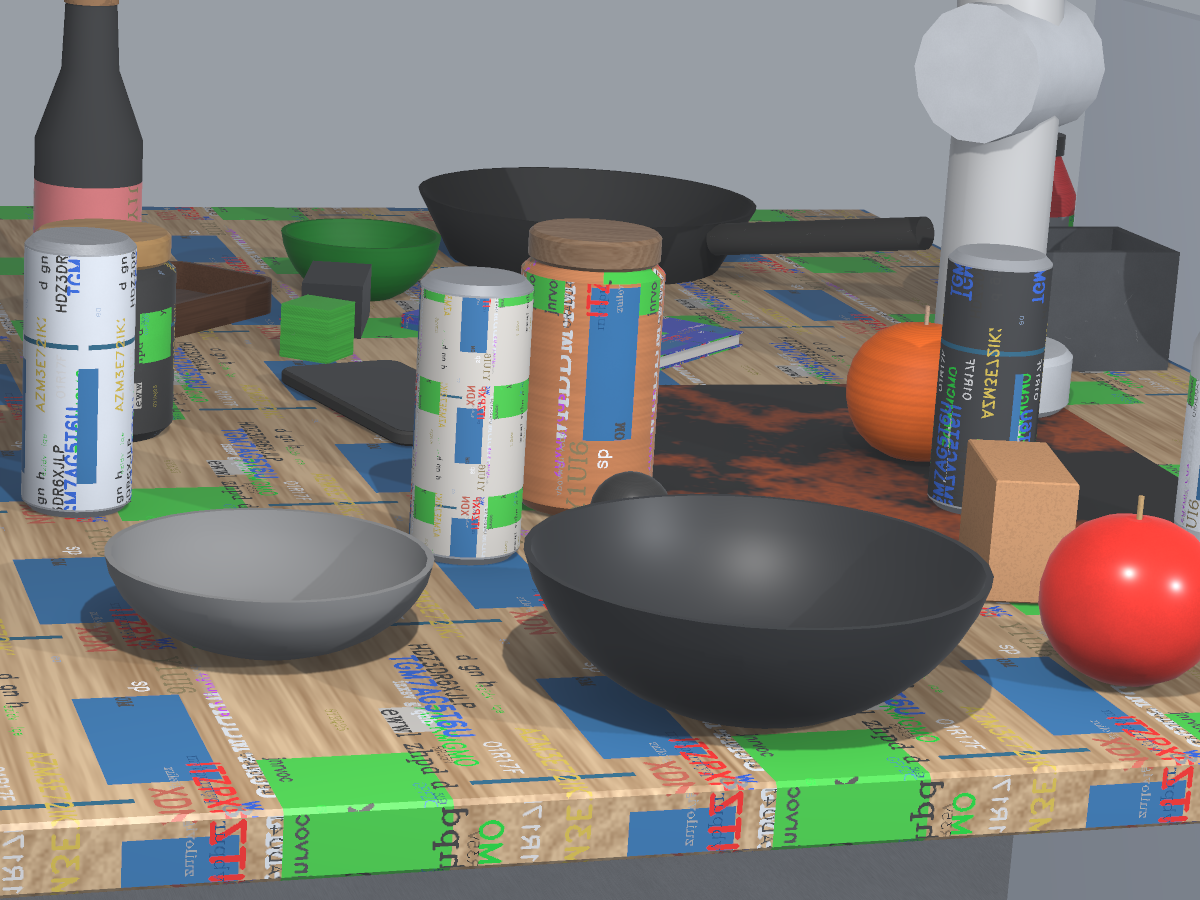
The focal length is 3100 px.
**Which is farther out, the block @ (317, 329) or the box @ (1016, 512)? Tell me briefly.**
The block is the farther one.

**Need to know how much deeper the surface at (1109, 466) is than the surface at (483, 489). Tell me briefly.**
Around 0.26 m deeper.

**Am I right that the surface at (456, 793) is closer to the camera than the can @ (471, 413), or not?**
Yes

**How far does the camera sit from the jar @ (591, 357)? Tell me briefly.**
Depth: 1.51 m.

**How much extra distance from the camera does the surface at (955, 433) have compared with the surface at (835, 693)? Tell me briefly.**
Looks like 0.36 m.

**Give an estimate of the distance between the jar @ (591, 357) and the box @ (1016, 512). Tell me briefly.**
That's roughly 0.23 m.

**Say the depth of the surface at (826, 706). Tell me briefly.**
1.23 m from the camera.

